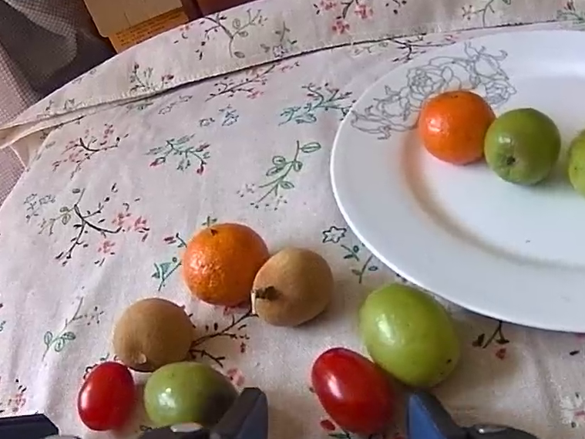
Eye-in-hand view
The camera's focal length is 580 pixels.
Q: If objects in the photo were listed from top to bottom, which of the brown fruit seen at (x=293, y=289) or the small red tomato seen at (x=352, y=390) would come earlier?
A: the brown fruit
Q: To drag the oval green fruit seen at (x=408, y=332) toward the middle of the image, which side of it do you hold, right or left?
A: left
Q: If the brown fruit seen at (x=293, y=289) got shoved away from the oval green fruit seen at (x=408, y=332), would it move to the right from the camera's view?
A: no
